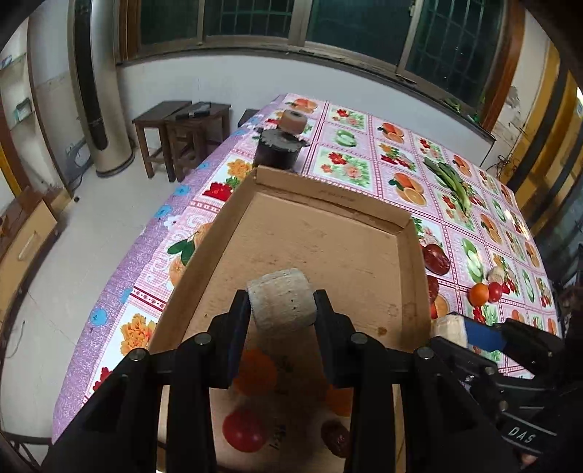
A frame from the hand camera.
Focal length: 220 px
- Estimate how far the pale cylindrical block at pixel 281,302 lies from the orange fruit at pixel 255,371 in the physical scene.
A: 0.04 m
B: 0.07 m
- B: 0.07 m
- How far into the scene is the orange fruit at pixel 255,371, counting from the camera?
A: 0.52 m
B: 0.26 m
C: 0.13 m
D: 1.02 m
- C: 0.13 m
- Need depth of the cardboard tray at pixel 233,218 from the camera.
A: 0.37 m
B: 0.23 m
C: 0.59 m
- B: 0.23 m
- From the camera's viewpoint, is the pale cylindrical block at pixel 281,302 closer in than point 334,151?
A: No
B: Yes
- B: Yes
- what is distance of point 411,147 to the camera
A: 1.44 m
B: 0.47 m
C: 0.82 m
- B: 0.47 m
